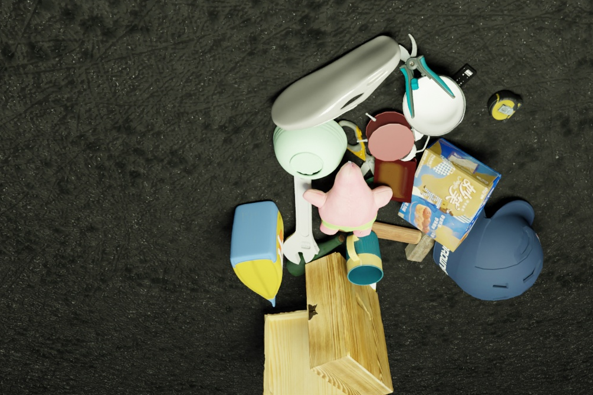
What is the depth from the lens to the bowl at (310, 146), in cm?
108.2
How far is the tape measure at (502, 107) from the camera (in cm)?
108.8
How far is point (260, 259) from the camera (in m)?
1.192
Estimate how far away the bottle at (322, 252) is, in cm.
132.9
